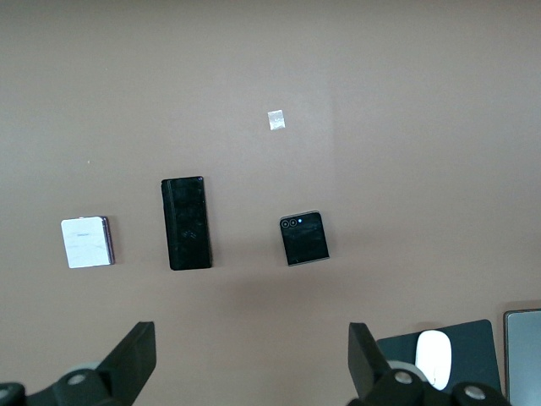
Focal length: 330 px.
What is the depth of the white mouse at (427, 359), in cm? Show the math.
Actual size ~ 5.9 cm
Opposite edges: (415, 359), (450, 359)
Size in pixels = 450 - 415 = 35 px
Distance from the camera = focal length * actual size / size in pixels = 330 * 5.9 / 35 = 55.6 cm
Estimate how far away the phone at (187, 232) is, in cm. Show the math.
Actual size ~ 15.5 cm
Opposite edges: (181, 177), (191, 268)
Size in pixels = sqrt((191 - 181)**2 + (268 - 177)**2) = 92 px
Distance from the camera = focal length * actual size / size in pixels = 330 * 15.5 / 92 = 55.6 cm
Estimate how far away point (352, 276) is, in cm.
56.3
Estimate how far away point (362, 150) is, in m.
0.541
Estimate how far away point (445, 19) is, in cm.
51.5
